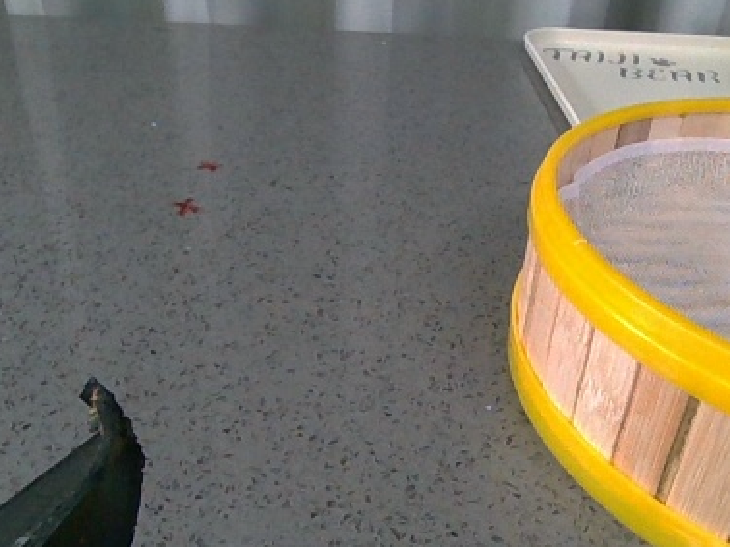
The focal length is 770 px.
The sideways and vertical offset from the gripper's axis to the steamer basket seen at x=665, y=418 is 6 centimetres to the right and 6 centimetres down.
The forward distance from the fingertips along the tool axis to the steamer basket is 7 centimetres.
